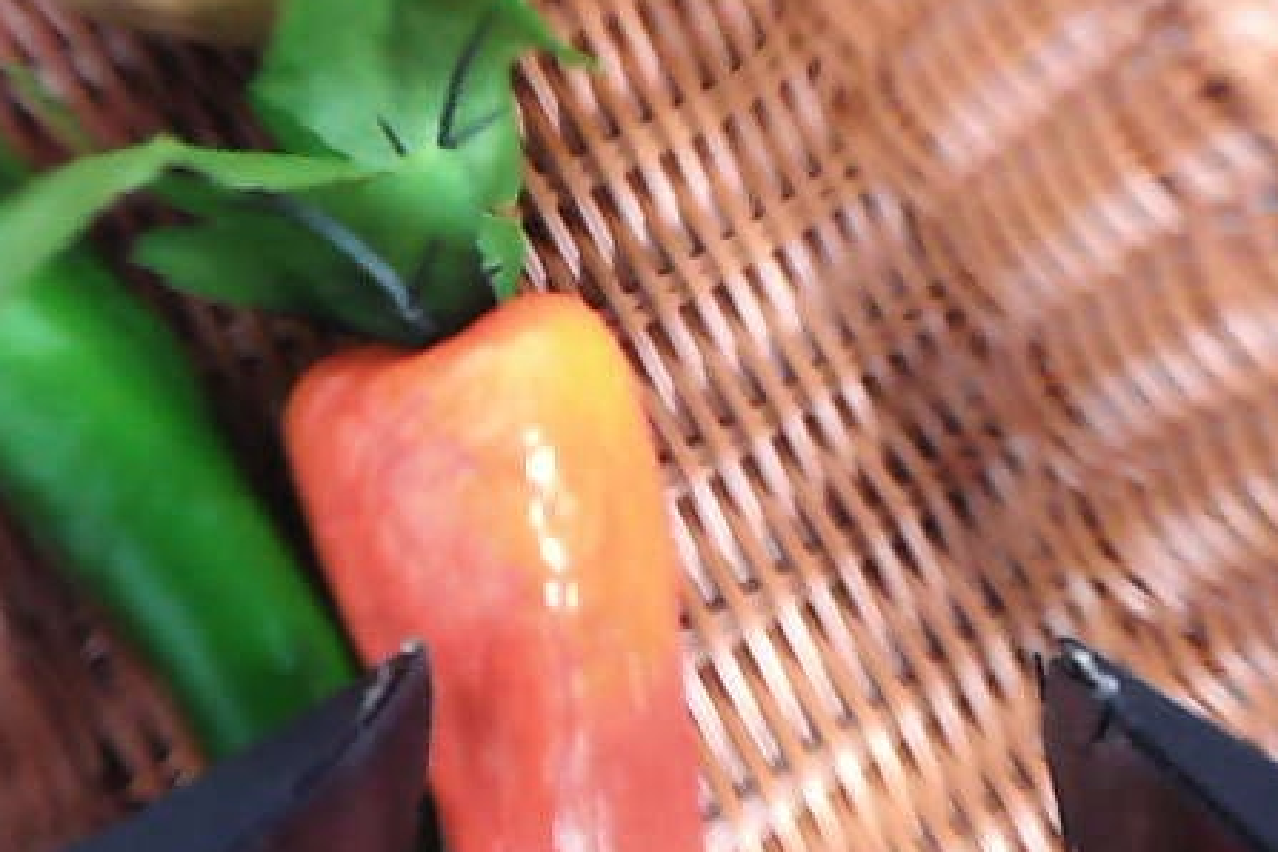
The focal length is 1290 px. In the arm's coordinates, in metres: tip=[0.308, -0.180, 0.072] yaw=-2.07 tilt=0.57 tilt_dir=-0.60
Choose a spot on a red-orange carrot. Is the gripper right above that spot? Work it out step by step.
Red-orange carrot: at (524, 684)
Where the gripper would land: (721, 690)
Offset right in the image ≈ -0.023 m
Offset up in the image ≈ 0.001 m
Image right, in the arm's axes = (cos(yaw), sin(yaw)) = (cos(-2.07), sin(-2.07)) = (-0.479, -0.878)
Image up, in the arm's axes = (-sin(yaw), cos(yaw)) = (0.878, -0.479)
Move = offset right × image right + offset up × image up = -0.023 × (-0.479, -0.878) + 0.001 × (0.878, -0.479) = (0.012, 0.020) m
New position = tip + move = (0.308, -0.180) + (0.012, 0.020) = (0.320, -0.160) m
Distance to move = √(0.012² + 0.020²) = 0.023 m
Lined up (within 0.02 m)? 0.023 ≥ 0.02, so no
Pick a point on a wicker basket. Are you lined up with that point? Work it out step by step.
Wicker basket: at (1004, 310)
Where the gripper would land: (721, 690)
Offset right in the image ≈ 0.041 m
Offset up in the image ≈ 0.054 m
Image right, in the arm's axes = (cos(yaw), sin(yaw)) = (cos(-2.07), sin(-2.07)) = (-0.479, -0.878)
Image up, in the arm's axes = (-sin(yaw), cos(yaw)) = (0.878, -0.479)
Move = offset right × image right + offset up × image up = 0.041 × (-0.479, -0.878) + 0.054 × (0.878, -0.479) = (0.028, -0.062) m
New position = tip + move = (0.308, -0.180) + (0.028, -0.062) = (0.336, -0.242) m
Distance to move = √(0.028² + (-0.062)²) = 0.068 m
Lined up (within 0.02 m)? 0.068 ≥ 0.02, so no
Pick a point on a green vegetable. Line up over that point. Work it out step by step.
Green vegetable: at (61, 424)
Where the gripper would land: (721, 690)
Offset right in the image ≈ -0.077 m
Offset up in the image ≈ 0.031 m
Image right, in the arm's axes = (cos(yaw), sin(yaw)) = (cos(-2.07), sin(-2.07)) = (-0.479, -0.878)
Image up, in the arm's axes = (-sin(yaw), cos(yaw)) = (0.878, -0.479)
Move = offset right × image right + offset up × image up = -0.077 × (-0.479, -0.878) + 0.031 × (0.878, -0.479) = (0.064, 0.053) m
New position = tip + move = (0.308, -0.180) + (0.064, 0.053) = (0.372, -0.127) m
Distance to move = √(0.064² + 0.053²) = 0.083 m
Already lined up (within 0.02 m)? 0.083 ≥ 0.02, so no
